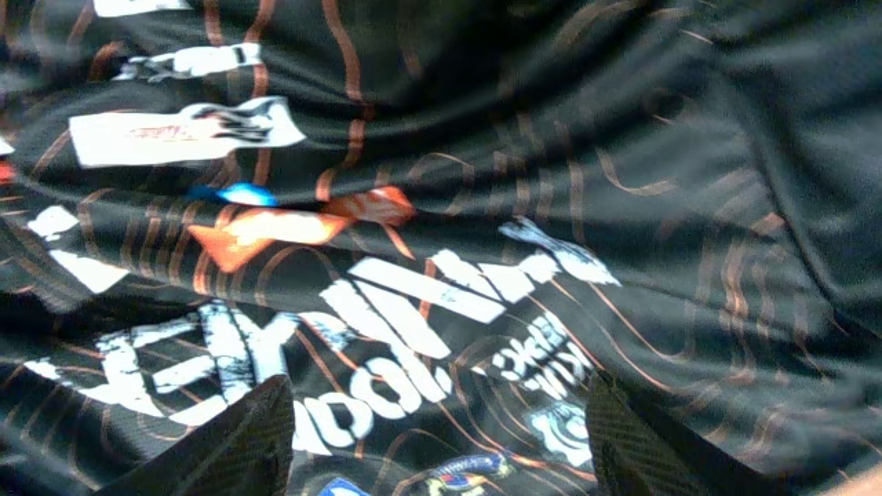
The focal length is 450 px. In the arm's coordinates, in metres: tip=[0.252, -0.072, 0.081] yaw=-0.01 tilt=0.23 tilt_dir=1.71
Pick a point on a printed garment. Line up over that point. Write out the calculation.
Printed garment: at (433, 204)
Going straight down, the gripper lands at: (445, 290)
Gap right in the image ≈ -0.005 m
Gap up in the image ≈ 0.034 m
Image right, in the arm's axes = (cos(yaw), sin(yaw)) = (cos(-0.01), sin(-0.01)) = (1.000, -0.010)
Image up, in the arm's axes = (-sin(yaw), cos(yaw)) = (0.010, 1.000)
Move = gap right · image right + gap up · image up = -0.005 · (1.000, -0.010) + 0.034 · (0.010, 1.000) = (-0.005, 0.034) m
Goal = tip + move = (0.252, -0.072) + (-0.005, 0.034) = (0.247, -0.038) m
Distance to move = √((-0.005)² + 0.034²) = 0.034 m
Lined up to begin with (within 0.02 m)? 0.034 ≥ 0.02, so no
